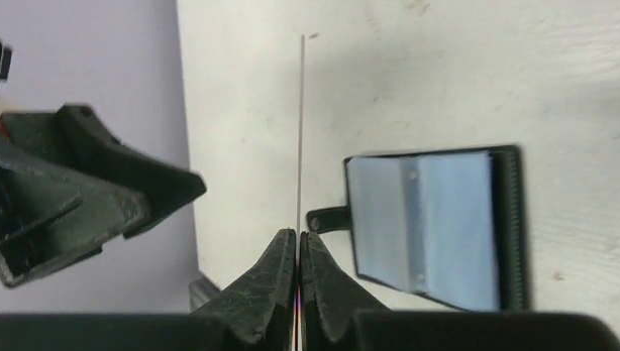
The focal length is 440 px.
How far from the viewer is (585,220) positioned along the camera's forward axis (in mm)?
216

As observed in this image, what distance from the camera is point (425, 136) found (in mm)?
298

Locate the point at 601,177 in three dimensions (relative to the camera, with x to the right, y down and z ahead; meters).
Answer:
(0.139, 0.001, 0.208)

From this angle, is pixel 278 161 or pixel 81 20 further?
pixel 81 20

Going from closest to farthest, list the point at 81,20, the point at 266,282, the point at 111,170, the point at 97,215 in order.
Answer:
the point at 266,282 → the point at 97,215 → the point at 111,170 → the point at 81,20

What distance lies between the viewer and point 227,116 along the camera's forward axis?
1.911ft

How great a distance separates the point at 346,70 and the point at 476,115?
0.13 meters

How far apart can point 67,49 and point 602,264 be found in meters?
0.74

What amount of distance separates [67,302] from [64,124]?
1.800 feet

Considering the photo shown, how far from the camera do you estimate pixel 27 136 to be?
0.868ft

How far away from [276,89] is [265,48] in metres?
0.05

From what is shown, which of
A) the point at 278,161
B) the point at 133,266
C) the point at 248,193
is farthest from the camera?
the point at 133,266

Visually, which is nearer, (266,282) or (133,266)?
(266,282)

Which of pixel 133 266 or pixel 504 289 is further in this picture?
pixel 133 266

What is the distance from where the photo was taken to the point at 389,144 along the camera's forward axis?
1.080 ft

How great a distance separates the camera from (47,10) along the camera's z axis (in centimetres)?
65.6

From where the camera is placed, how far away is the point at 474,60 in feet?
0.85

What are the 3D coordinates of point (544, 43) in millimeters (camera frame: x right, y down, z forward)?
(120, -67, 224)

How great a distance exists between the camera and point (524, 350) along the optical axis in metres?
0.03

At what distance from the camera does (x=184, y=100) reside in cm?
72.7

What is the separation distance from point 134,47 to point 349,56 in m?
0.51

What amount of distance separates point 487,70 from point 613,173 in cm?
8.7

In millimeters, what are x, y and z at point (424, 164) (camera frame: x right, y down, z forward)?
(78, -7, 300)
